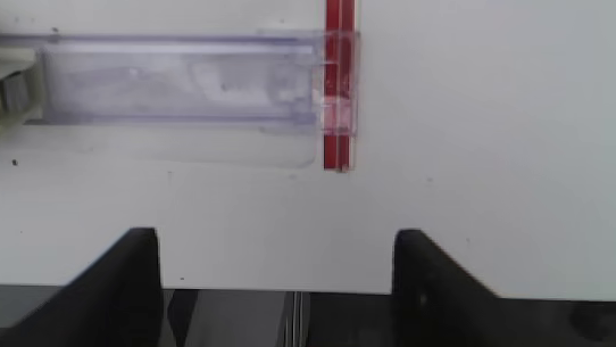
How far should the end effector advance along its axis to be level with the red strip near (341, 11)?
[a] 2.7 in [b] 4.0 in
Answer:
b
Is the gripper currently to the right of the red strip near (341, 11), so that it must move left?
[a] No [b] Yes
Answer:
a
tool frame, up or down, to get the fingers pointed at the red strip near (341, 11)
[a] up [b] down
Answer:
a
